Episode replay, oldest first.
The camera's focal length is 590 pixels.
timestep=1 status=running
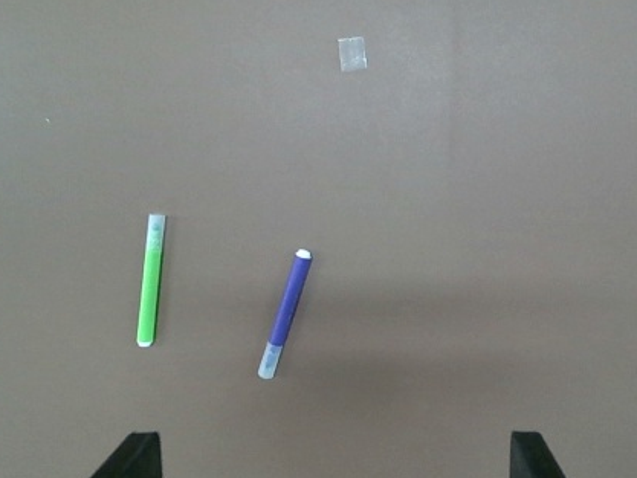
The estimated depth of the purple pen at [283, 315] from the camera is 58.2cm.
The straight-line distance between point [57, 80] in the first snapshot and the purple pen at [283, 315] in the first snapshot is 31.7cm.
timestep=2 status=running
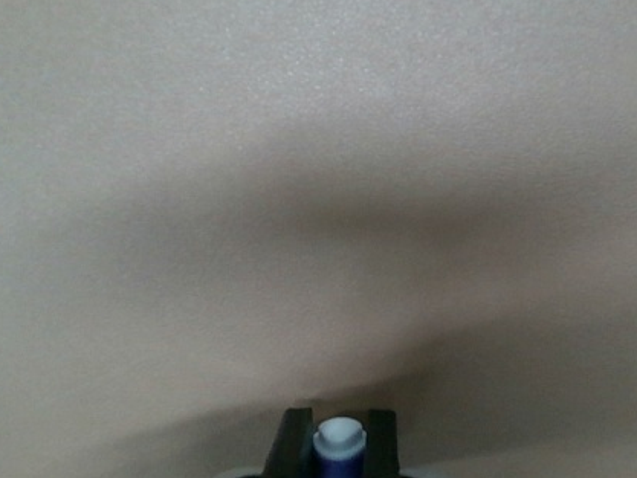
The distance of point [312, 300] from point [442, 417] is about 4.7cm.
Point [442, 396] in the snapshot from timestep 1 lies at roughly 57.6cm from the camera.
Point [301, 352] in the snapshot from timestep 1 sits 59.2cm from the camera.
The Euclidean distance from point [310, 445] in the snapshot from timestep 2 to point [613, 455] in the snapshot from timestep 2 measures 8.1cm.
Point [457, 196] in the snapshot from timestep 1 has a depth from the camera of 54.9cm.
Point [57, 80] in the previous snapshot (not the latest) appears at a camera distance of 59.3cm.
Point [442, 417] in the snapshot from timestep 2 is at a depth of 15.6cm.
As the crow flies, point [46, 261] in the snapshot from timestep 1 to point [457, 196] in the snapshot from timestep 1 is 41.3cm.
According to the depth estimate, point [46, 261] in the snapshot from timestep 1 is 61.9cm from the camera.
